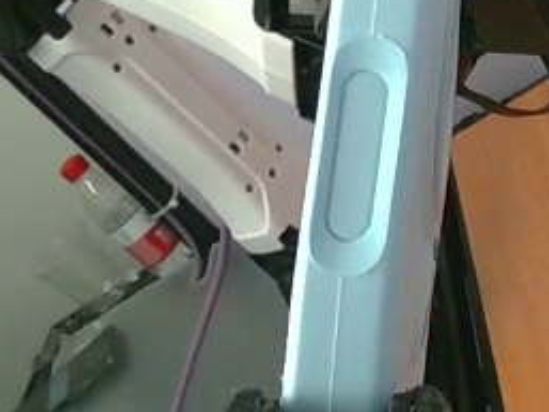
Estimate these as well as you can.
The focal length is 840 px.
Compute the depth of the case seen at (368, 163) in camera coordinates. Answer in inches. 3.5 in.
How far into the scene is pixel (424, 54), counting from the camera in inches? 3.6 in.
In this photo, does pixel (443, 69) lie less than 2 in from the point the shot was taken from? Yes or no? No.
What's the depth to pixel (436, 372) in inches? 22.6 in.
How much distance separates the camera from pixel (300, 404) in inches? 3.5 in.
